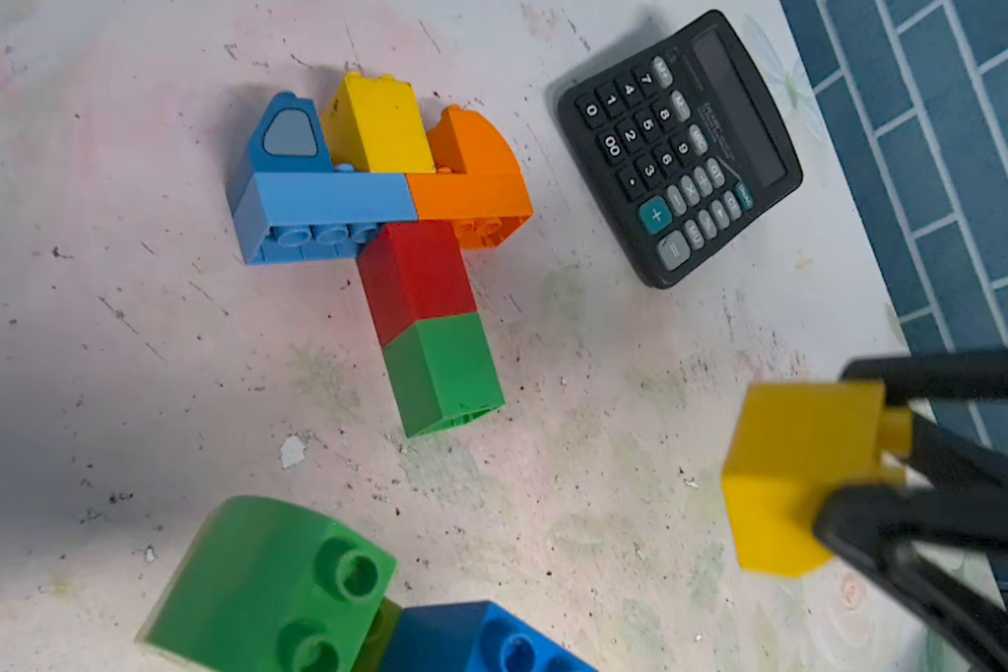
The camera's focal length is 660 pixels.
Disregarding distance from the camera, which is smaller: the lime brick at x=441, y=366 or the calculator?
Answer: lime brick
Suppose the lime brick at x=441, y=366 doesn't move. Would the calculator have to travel farther from the camera or closer to the camera to reach it?
Answer: closer
in the photo, does the calculator have to go down or up to get to the lime brick at x=441, y=366?
Answer: down
